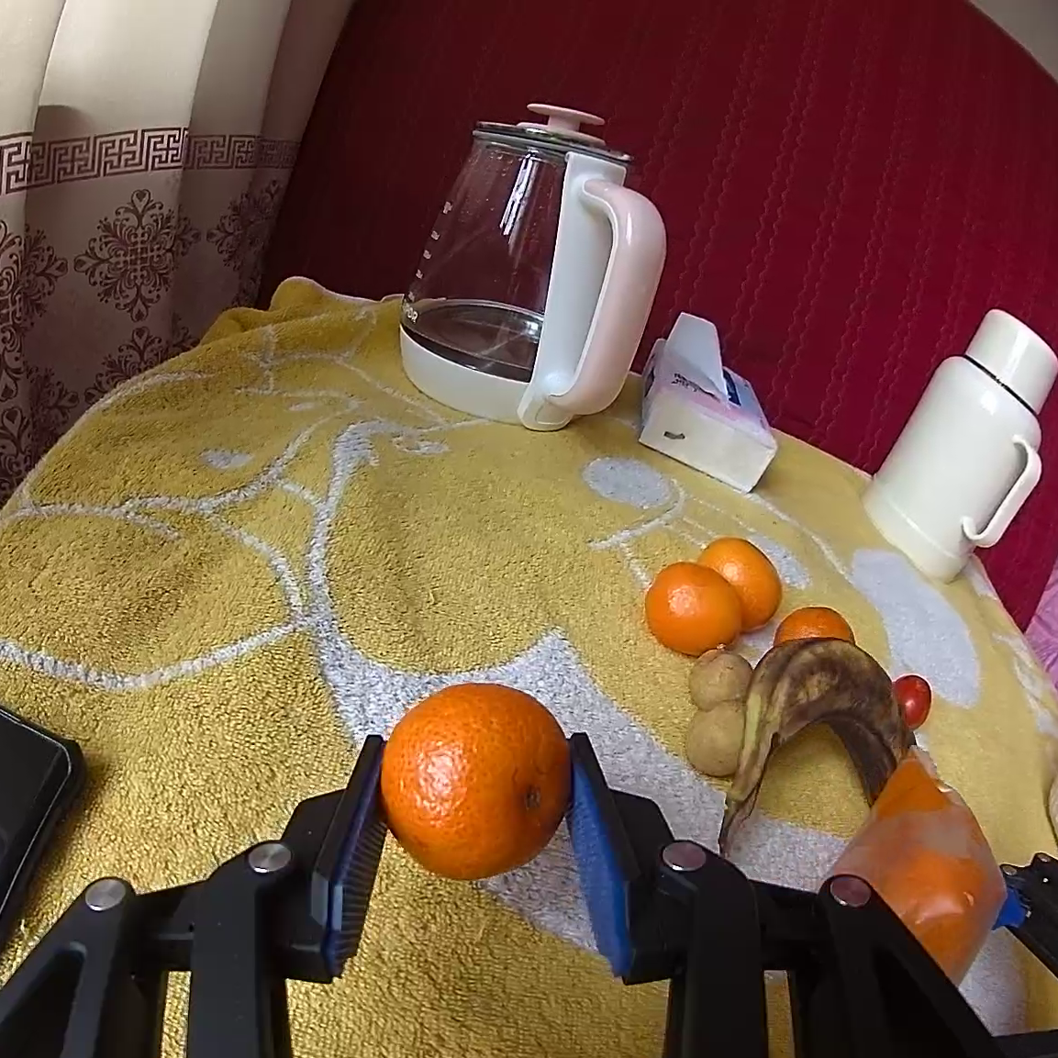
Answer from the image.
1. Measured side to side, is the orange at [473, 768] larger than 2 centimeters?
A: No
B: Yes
B
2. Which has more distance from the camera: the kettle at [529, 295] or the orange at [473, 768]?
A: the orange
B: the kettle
B
